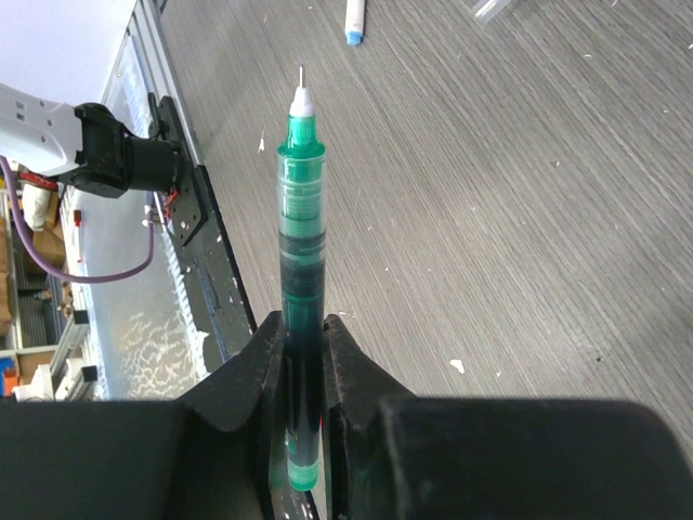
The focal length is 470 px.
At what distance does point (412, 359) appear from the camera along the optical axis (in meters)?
0.324

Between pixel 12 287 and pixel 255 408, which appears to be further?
pixel 12 287

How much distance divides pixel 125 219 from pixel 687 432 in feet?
2.379

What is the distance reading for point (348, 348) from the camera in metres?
0.110

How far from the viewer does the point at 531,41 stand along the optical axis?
26.7 cm

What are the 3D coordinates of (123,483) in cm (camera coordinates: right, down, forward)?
(-1.5, 1.5, 3.0)

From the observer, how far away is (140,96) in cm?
67.4

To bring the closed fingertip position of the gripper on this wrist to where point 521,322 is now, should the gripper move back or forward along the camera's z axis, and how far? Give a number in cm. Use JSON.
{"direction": "forward", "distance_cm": 12.2}

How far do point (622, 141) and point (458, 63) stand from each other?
111 millimetres

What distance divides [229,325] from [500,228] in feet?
1.049

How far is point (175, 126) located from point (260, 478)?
575 millimetres

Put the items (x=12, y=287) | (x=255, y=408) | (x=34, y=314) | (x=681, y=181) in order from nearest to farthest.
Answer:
(x=255, y=408)
(x=681, y=181)
(x=12, y=287)
(x=34, y=314)

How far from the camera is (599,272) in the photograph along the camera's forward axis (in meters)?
0.242

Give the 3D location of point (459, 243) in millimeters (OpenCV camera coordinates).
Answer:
(70, -10, 298)

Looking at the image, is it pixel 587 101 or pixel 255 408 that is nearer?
pixel 255 408

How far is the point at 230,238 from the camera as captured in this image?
49.7 cm

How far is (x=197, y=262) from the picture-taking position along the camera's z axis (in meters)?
0.543

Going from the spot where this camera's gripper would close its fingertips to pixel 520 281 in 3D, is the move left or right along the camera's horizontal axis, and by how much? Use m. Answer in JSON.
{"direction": "right", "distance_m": 0.112}

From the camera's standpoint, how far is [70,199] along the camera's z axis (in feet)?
3.182

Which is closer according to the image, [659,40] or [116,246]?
[659,40]

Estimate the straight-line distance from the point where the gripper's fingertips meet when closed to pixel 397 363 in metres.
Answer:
0.199

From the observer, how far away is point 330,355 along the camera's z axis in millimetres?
106

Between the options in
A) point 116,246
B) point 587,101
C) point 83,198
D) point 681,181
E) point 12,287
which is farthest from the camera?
point 12,287

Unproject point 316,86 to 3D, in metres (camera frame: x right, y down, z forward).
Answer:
(-0.026, -0.146, 0.394)

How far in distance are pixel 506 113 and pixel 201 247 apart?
375mm

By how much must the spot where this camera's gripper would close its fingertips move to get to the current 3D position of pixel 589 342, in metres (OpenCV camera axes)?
(0.137, 0.022, 0.097)

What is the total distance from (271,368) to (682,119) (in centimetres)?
22.2
